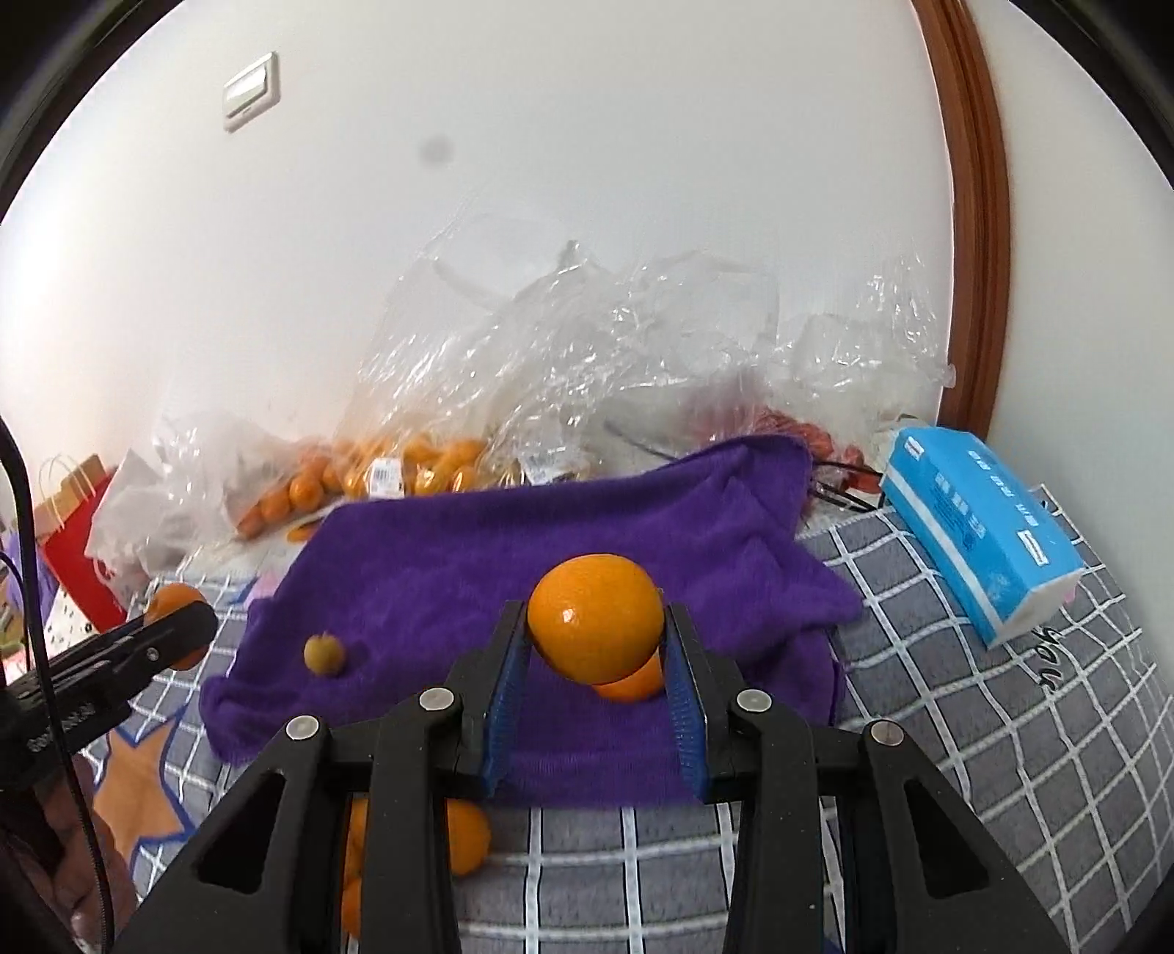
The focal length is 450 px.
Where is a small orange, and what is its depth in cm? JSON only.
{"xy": [593, 614], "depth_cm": 10.3}
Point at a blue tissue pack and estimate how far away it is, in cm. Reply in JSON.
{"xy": [980, 555], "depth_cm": 18.8}
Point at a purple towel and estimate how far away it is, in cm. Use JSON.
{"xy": [409, 581], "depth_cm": 30.4}
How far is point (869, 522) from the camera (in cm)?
27.5
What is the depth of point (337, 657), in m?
0.23
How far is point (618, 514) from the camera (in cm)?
32.3
